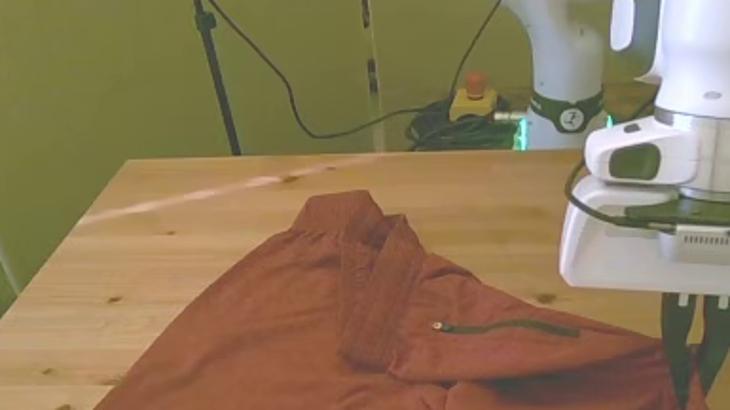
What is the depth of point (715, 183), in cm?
45.7
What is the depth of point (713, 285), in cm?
50.0
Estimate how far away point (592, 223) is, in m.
0.494
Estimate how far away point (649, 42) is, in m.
0.493
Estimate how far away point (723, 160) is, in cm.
45.0
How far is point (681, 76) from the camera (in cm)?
46.0
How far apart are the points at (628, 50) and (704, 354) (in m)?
0.219
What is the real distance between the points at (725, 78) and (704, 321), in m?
0.175
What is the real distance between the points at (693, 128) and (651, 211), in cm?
6.5
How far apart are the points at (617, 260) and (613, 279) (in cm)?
1.4
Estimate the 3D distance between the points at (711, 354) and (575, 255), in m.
0.123
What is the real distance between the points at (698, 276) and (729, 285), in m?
0.021
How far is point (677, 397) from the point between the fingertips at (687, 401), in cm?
1.7
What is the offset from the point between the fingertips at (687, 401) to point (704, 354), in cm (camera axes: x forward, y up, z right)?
-2.4, 4.0, 0.4
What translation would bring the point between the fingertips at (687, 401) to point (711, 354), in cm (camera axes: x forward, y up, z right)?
-2.5, 4.0, 1.0
